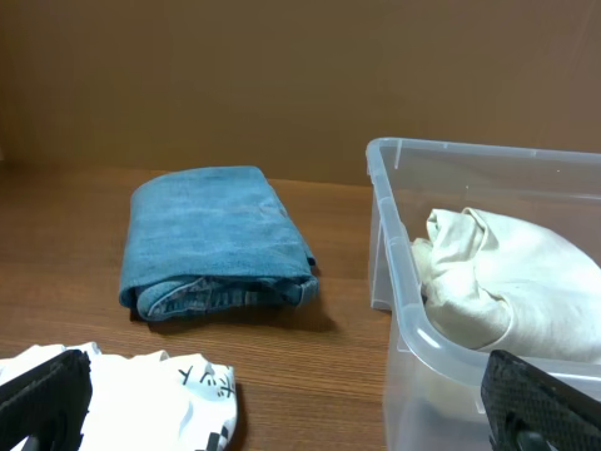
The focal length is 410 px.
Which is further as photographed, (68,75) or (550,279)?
(68,75)

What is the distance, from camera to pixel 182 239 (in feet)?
1.23

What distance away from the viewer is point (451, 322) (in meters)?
0.25

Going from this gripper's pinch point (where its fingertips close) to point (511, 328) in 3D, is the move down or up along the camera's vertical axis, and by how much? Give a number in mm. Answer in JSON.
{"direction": "down", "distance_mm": 26}

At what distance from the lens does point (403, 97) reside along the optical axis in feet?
1.80

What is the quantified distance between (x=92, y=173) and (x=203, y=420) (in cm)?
48.4

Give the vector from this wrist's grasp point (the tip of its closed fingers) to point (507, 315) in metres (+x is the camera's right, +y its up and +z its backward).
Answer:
(0.125, -0.019, -0.145)

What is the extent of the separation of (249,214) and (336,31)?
27.0 centimetres

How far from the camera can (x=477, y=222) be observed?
0.37 m

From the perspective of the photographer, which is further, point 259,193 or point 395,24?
point 395,24

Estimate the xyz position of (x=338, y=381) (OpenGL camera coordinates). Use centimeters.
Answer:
(2.8, -11.6, -30.2)

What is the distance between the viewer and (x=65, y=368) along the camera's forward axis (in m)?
0.08

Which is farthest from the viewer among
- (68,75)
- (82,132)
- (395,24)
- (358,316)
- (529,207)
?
(82,132)

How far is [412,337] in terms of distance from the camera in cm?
16.6

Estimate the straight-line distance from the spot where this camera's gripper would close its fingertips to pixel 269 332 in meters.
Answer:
0.25

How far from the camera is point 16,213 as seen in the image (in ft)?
1.60

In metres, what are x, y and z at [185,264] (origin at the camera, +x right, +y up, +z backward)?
(-0.095, -0.033, -0.336)

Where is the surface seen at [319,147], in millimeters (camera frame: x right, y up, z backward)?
(28, 114, -594)

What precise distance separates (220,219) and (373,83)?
28.8 cm

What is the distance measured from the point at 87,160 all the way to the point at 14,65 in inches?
6.32

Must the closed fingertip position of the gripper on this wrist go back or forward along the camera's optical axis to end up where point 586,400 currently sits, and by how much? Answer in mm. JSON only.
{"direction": "back", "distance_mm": 25}

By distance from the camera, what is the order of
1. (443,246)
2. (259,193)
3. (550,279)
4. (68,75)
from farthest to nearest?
(68,75), (259,193), (443,246), (550,279)

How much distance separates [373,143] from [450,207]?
0.10m

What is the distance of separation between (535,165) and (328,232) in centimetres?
22.5

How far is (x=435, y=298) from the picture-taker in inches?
10.49

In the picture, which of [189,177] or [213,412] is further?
[189,177]

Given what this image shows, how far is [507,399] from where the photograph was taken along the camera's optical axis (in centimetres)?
8.6
